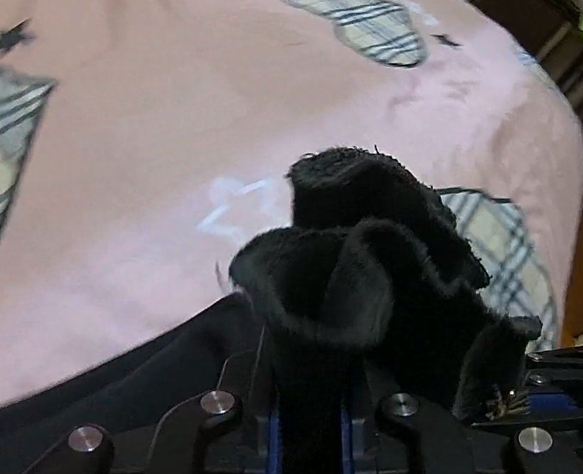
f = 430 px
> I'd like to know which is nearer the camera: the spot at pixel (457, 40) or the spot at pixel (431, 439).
The spot at pixel (431, 439)
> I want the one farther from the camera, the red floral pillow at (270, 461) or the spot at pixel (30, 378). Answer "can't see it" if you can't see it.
can't see it
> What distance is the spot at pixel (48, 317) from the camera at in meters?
0.202 metres
